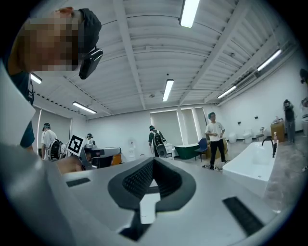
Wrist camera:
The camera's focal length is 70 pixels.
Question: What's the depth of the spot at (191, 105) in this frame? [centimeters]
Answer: about 406.0 cm

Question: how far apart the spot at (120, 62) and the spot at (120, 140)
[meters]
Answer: about 3.351 m

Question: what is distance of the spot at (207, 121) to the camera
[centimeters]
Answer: about 386.0 cm

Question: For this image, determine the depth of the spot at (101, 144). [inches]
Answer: about 137.2 in

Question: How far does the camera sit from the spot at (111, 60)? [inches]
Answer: about 44.4 in

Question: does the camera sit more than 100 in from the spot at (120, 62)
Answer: nope

